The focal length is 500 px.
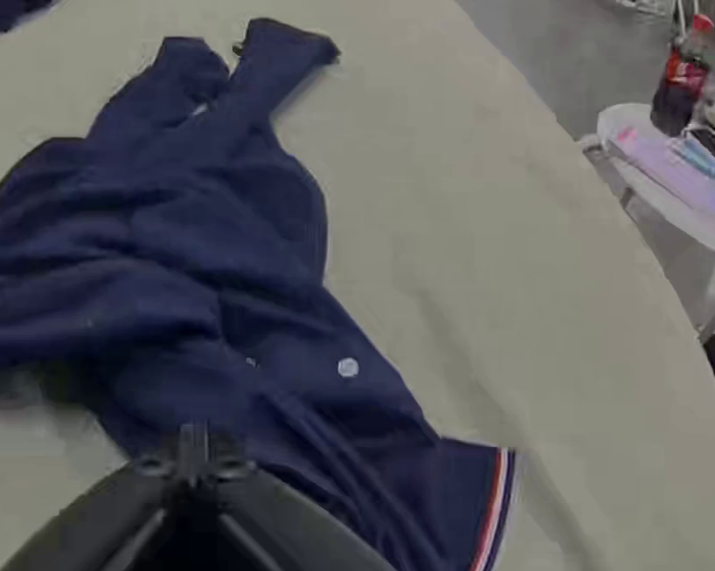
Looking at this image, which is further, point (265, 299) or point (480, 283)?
point (480, 283)

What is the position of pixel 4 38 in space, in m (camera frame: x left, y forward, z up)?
(0.508, 0.544, 0.373)

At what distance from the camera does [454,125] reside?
0.488 meters

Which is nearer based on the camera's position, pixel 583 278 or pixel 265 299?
pixel 265 299

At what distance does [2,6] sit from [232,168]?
62.0 cm

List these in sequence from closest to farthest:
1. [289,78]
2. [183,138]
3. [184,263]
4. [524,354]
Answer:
[184,263] → [524,354] → [183,138] → [289,78]

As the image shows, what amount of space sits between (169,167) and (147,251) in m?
0.099

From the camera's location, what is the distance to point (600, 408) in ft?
0.991

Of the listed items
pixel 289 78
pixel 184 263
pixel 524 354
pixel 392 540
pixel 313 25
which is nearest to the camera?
pixel 392 540

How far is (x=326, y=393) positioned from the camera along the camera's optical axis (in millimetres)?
253

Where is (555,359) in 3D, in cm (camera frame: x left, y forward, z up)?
(-13.3, 32.1, -5.0)

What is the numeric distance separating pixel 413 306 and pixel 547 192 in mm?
197

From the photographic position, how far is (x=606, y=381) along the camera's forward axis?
0.315 m

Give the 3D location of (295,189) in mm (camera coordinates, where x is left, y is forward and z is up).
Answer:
(44, 356, 70)

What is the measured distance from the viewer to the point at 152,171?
332 mm

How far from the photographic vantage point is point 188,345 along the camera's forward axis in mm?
242

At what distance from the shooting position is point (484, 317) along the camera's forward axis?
1.097 feet

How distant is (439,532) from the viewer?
0.232 m

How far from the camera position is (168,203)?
0.978 ft

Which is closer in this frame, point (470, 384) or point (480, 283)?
point (470, 384)

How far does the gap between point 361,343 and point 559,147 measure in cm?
34.2

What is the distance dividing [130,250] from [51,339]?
0.079 meters

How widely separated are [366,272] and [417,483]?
150mm
